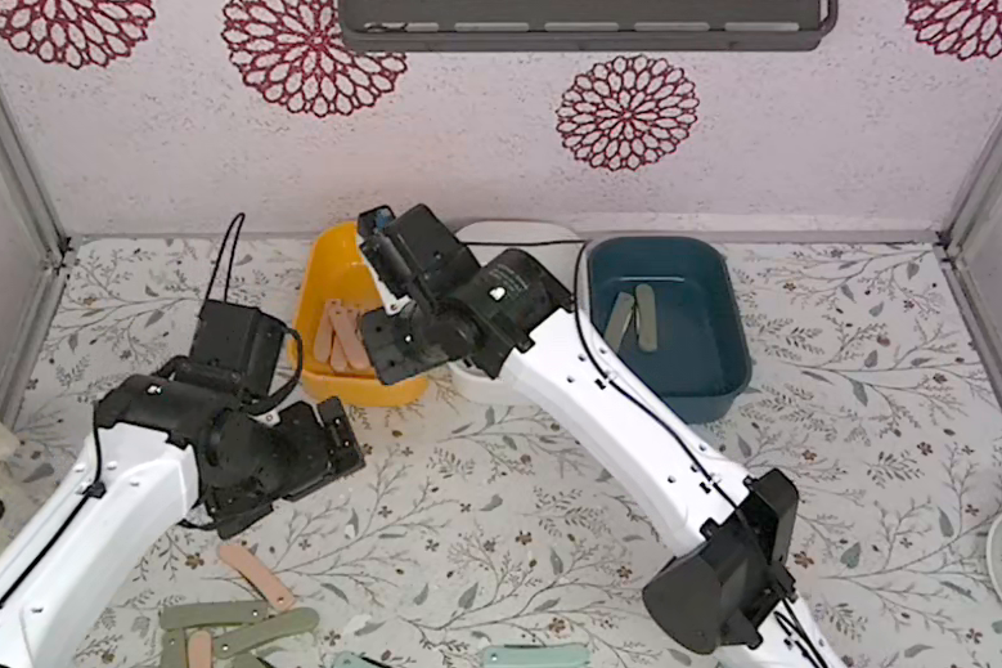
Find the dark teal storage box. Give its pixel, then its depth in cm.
(690, 281), 117.2 cm
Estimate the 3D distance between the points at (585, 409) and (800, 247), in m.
0.704
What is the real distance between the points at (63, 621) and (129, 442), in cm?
12.0
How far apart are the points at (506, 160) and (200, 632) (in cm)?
64.9
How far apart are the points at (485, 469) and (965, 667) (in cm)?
49.1
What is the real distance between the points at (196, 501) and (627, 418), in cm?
28.4
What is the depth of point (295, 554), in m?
0.961
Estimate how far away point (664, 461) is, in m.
0.633
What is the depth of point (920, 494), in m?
1.001
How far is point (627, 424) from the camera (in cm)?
64.1
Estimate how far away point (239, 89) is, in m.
1.106
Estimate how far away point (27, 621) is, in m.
0.461
